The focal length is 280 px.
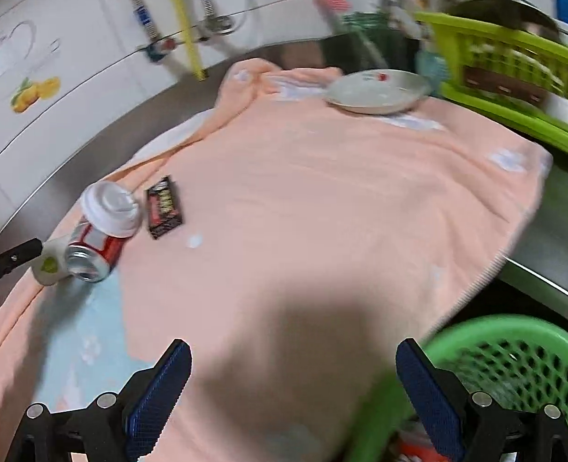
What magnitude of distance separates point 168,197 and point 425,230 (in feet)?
0.99

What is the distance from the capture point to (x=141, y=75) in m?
0.44

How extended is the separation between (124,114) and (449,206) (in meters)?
0.55

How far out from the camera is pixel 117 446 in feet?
0.15

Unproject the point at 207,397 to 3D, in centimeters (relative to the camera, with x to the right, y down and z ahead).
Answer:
(-5.7, 11.8, 17.4)

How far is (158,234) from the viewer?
320 mm

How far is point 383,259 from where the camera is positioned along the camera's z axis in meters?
0.22

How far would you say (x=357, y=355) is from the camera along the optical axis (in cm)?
17.6

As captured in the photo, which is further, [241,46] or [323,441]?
[241,46]

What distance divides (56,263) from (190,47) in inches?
18.49

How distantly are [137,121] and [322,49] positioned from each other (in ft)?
1.28

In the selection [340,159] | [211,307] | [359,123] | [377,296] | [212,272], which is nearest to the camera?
[377,296]

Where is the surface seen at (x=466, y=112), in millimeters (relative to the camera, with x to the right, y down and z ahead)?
(244, -170, 305)

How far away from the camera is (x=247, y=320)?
0.21m

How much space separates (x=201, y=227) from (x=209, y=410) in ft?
0.66

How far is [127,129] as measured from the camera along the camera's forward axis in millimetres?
452

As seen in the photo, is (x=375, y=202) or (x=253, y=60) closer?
(x=375, y=202)

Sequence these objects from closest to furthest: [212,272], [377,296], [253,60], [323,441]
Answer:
1. [323,441]
2. [377,296]
3. [212,272]
4. [253,60]

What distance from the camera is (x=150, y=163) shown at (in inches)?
18.04

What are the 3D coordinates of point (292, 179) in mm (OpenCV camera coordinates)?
(10, -60, 328)

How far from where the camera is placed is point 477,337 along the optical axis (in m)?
0.19

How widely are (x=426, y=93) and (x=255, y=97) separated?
364 mm

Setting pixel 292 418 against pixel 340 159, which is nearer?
pixel 292 418
